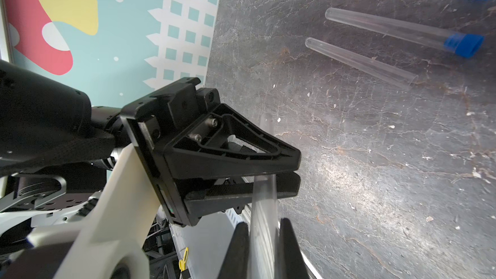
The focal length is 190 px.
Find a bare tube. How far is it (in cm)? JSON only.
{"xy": [393, 75], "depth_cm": 19.9}
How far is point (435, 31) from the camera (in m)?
0.178
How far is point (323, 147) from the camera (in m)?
0.273
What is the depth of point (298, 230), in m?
0.308
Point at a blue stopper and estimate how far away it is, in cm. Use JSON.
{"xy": [463, 44], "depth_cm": 15.8}
